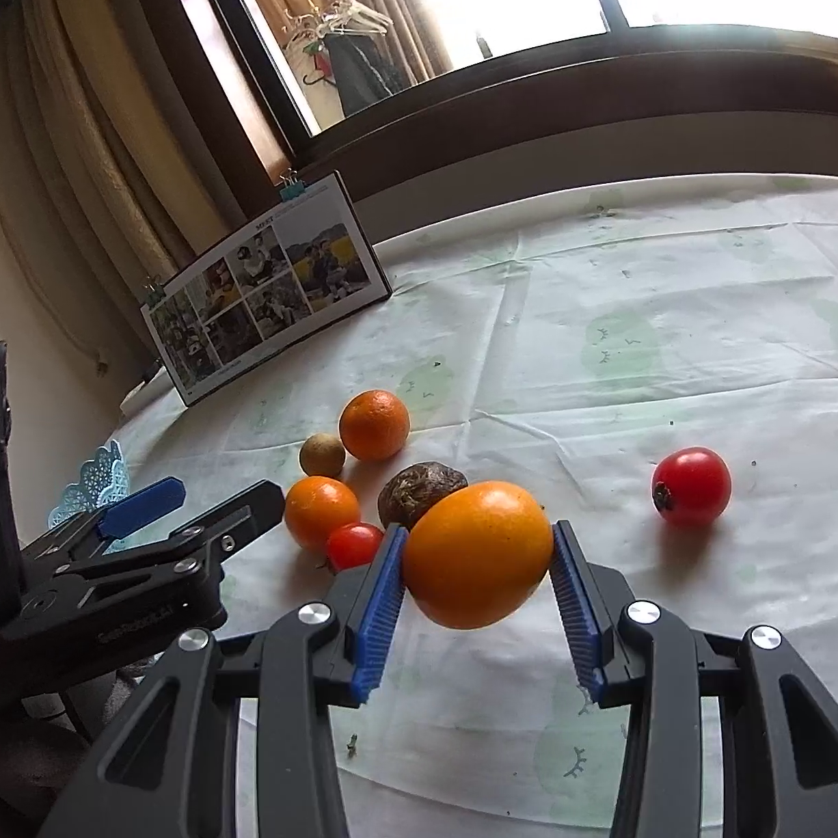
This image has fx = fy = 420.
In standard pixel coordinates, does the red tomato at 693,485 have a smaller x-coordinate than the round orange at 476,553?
no
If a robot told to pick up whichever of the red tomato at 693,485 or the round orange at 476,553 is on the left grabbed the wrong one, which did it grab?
the red tomato
